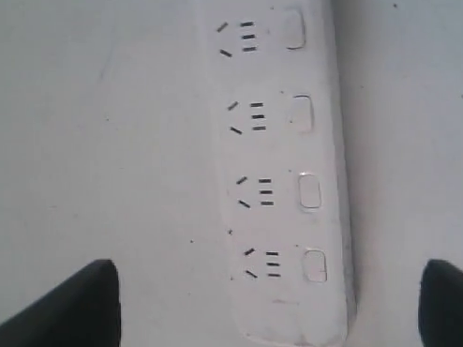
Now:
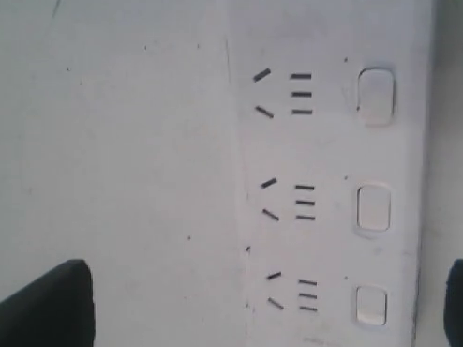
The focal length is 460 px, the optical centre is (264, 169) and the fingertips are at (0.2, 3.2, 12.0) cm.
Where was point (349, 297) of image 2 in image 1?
[300, 261]
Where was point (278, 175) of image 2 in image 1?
[247, 174]
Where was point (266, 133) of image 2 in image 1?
[237, 145]
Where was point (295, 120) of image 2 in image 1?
[255, 134]
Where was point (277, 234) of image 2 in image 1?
[249, 218]
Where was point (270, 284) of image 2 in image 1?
[246, 259]
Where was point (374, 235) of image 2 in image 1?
[312, 211]
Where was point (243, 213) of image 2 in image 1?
[225, 205]
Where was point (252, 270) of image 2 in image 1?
[234, 249]
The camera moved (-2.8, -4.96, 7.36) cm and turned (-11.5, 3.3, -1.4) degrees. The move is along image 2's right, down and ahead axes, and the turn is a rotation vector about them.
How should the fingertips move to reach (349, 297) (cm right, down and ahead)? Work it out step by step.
Same point in image 1: (300, 261)
Lens distortion: small
Corrected for the turn = (300, 261) rotated by (11.5, -3.3, 1.4) degrees = (272, 168)
Parallax in y = 168 - 297 = -129 px
Pixels from centre = 168 - 169 = -1 px
Depth = (focal length * move down - pixels from centre * move ahead) / parallax = (460 * (-4.96) - (-1) * 7.36) / (-129) = (-2281.6 - (-7.36)) / (-129) = -2274.24 / (-129) = 17.6 cm
Right of the camera = (x - centre x) * depth / focal length = (349 - 264) * 17.6 / 460 = 3.3 cm
Down from the camera = (y - centre y) * depth / focal length = (297 - 169) * 17.6 / 460 = 4.9 cm
Offset = (right, down, depth) - fingertips = (3.3, 4.9, 17.6) - (0.2, 3.2, 12.0) = (3.1, 1.7, 5.6) cm
Between the fingers? no
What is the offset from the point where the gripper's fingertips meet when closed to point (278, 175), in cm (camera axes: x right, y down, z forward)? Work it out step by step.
Same point in image 1: (247, 174)
Lens distortion: small
Corrected for the turn = (247, 174) rotated by (11.5, -3.3, 1.4) degrees = (221, 80)
Parallax in y = 80 - 175 = -95 px
Pixels from centre = 80 - 169 = -89 px
Depth = (focal length * move down - pixels from centre * move ahead) / parallax = (460 * (-4.96) - (-89) * 7.36) / (-95) = (-2281.6 - (-655.04)) / (-95) = -1626.56 / (-95) = 17.1 cm
Right of the camera = (x - centre x) * depth / focal length = (278 - 264) * 17.1 / 460 = 0.5 cm
Down from the camera = (y - centre y) * depth / focal length = (175 - 169) * 17.1 / 460 = 0.2 cm
Offset = (right, down, depth) - fingertips = (0.5, 0.2, 17.1) - (0.2, 3.2, 12.0) = (0.3, -3.0, 5.1) cm
Between the fingers? no
